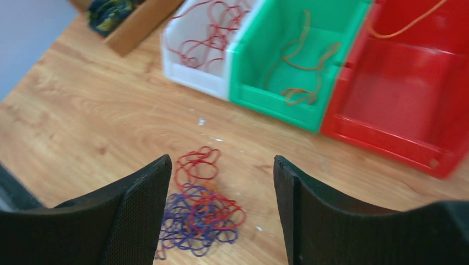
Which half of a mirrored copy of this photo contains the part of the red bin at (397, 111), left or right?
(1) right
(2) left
(2) left
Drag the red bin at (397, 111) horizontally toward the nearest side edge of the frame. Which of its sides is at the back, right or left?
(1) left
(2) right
(1) left
